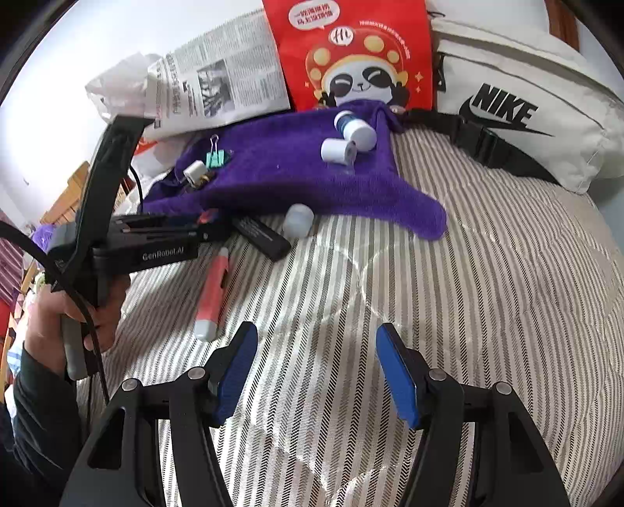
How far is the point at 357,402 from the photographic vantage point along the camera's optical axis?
0.389ft

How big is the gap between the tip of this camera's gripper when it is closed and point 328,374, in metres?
0.030

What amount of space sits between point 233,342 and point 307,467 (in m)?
0.087

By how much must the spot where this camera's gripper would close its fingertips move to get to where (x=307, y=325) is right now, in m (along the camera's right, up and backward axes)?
(-0.007, -0.004, -0.027)

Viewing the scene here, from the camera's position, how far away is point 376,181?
175mm

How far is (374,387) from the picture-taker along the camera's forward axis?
12.1 centimetres

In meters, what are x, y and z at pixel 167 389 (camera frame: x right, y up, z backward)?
(-0.054, -0.045, -0.066)

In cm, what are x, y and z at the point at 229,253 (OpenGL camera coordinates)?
(-8.2, 1.1, -21.4)

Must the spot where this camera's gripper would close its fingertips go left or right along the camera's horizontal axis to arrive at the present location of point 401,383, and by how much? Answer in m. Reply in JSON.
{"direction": "right", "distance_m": 0.030}

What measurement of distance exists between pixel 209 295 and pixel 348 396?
12.7cm

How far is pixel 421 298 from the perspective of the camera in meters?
0.148

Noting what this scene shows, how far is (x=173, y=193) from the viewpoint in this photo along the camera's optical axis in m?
0.314

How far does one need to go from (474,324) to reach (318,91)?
1.201 ft

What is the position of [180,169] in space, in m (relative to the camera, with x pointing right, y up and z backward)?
(-0.225, 0.156, -0.324)

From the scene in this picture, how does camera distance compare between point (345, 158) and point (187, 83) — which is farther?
point (187, 83)

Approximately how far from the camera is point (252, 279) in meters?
0.190

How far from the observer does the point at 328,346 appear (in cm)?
14.4

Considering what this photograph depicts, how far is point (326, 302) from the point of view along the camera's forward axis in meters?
0.164

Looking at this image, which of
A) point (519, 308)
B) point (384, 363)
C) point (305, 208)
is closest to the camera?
point (384, 363)

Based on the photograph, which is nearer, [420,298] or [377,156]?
[420,298]

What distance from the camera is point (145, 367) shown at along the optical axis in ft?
0.509

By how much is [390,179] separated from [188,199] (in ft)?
0.690

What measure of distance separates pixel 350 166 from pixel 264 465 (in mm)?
277

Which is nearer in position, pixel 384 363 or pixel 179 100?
pixel 384 363

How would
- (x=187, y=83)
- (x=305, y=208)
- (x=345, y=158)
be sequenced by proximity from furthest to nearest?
1. (x=187, y=83)
2. (x=345, y=158)
3. (x=305, y=208)

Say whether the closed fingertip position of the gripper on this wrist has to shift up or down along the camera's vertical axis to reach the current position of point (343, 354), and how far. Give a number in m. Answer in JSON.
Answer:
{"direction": "down", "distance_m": 0.019}

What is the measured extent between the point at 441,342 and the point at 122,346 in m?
0.281
